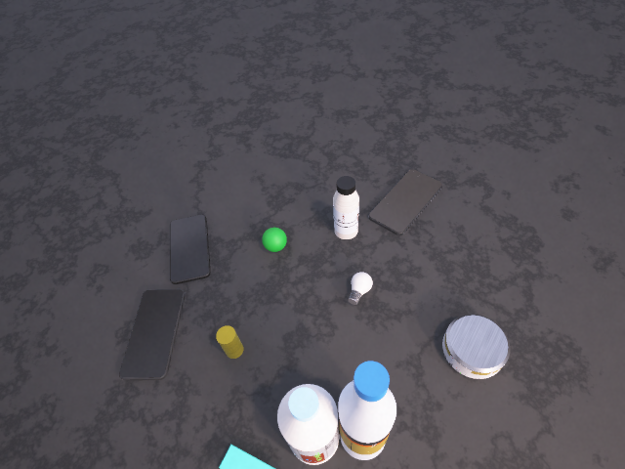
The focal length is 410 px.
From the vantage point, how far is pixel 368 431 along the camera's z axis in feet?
1.299

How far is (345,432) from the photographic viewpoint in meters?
0.434

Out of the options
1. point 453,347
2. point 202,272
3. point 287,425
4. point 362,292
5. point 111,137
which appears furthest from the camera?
point 111,137

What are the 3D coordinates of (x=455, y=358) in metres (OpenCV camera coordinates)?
(0.194, 0.168, 0.550)

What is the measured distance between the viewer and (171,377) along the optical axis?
1.944 ft

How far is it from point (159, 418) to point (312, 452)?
241mm

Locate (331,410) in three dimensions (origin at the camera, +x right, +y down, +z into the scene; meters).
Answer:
(0.020, 0.188, 0.433)

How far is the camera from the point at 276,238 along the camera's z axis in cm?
68.4

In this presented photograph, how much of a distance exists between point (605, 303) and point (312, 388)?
0.481 m

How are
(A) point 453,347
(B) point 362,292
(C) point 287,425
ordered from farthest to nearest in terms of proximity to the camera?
(B) point 362,292 → (A) point 453,347 → (C) point 287,425

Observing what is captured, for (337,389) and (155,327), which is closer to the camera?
(337,389)

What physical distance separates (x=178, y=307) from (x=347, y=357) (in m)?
0.280

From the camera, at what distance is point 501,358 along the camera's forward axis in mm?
543

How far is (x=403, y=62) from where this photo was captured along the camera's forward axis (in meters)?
1.047

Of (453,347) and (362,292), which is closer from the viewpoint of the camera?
(453,347)

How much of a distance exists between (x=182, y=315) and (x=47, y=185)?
0.468 m

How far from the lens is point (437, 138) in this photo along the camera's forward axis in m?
0.864

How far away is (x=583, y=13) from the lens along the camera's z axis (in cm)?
113.4

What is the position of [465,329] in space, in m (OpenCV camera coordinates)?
(0.215, 0.134, 0.570)

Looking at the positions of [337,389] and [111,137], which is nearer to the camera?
[337,389]

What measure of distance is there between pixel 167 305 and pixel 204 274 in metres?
0.077

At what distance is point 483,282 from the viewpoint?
651mm

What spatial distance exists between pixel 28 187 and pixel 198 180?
1.200 feet
